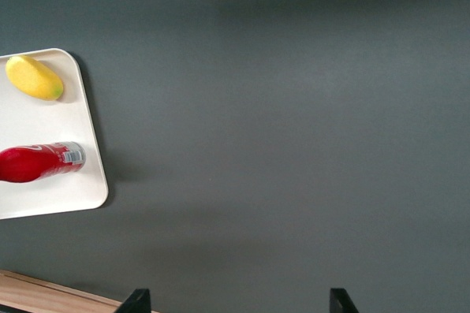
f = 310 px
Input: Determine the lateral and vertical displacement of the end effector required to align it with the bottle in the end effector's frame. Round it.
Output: That's 11 inches to the left and 2 inches up.
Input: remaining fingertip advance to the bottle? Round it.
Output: Approximately 9 inches.
